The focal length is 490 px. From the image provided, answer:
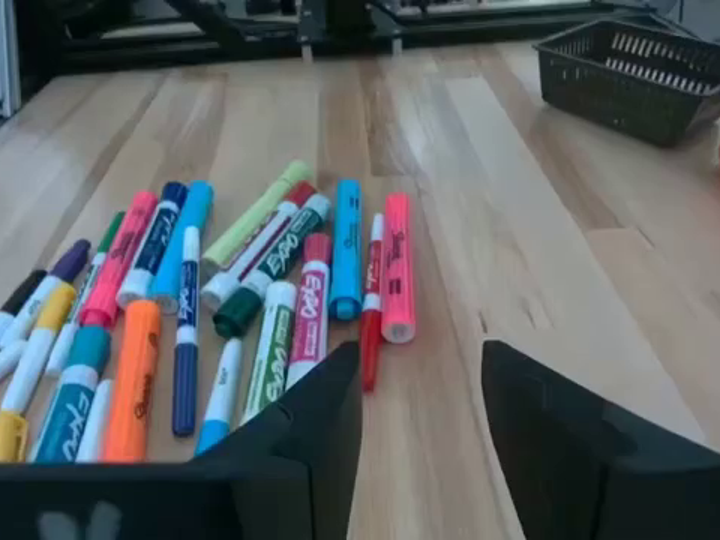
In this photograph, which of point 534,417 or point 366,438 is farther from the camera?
point 366,438

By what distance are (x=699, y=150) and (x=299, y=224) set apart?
1.063 feet

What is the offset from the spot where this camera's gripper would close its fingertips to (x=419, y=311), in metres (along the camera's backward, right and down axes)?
(-0.165, 0.020, 0.004)

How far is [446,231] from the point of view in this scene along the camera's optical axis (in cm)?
32.5

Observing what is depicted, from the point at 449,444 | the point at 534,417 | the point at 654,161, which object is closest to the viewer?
the point at 534,417

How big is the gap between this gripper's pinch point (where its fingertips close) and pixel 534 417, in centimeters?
3.6

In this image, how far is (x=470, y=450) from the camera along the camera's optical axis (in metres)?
0.21

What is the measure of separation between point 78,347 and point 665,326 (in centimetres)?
30.7

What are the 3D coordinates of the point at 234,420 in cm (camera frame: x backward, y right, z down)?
(-22.5, -5.8, 6.9)

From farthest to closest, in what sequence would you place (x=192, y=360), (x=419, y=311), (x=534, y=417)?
(x=419, y=311), (x=192, y=360), (x=534, y=417)

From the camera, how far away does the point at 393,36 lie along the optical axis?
57.1 cm

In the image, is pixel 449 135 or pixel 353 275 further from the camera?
pixel 449 135

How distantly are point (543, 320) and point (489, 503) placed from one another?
107mm

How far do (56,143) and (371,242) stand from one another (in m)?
0.34

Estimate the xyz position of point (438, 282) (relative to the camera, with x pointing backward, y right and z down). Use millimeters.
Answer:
(-289, 47, 8)

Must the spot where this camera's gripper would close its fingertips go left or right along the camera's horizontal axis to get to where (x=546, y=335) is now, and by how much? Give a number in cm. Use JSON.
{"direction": "right", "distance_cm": 8.5}

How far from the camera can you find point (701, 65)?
41.7 centimetres

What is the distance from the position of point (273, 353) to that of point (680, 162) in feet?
1.12

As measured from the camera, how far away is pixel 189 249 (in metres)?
0.30

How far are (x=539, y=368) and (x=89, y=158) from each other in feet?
1.50

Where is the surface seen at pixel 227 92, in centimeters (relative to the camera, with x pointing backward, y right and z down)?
(-52.7, -14.2, -19.1)

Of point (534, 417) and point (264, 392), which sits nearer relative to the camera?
point (534, 417)

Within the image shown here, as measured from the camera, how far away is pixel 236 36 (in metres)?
0.58

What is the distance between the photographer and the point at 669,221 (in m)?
0.32

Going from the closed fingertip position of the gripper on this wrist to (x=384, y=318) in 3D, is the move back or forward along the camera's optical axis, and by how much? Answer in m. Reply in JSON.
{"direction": "forward", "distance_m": 0.148}

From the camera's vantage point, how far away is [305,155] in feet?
1.36

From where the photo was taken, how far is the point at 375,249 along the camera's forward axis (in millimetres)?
300
